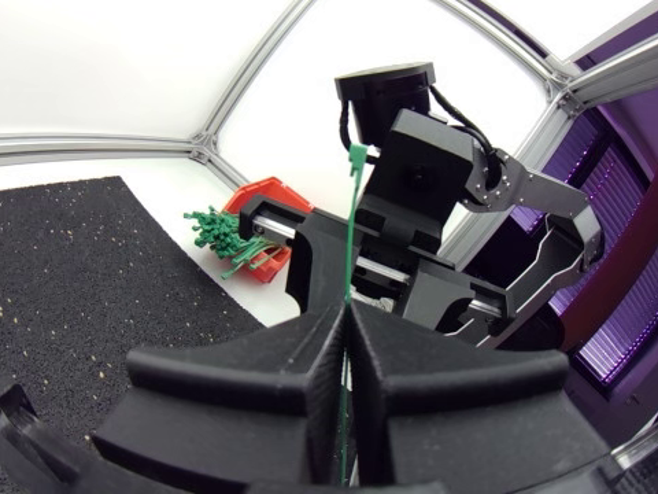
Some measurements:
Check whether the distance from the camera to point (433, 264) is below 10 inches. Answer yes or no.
Yes
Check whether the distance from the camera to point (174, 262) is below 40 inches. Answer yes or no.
Yes
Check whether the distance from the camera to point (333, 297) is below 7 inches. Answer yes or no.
Yes
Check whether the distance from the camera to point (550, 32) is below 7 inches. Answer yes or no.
No
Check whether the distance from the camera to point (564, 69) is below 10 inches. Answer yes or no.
No
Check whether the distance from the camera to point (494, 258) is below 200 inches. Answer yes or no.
Yes
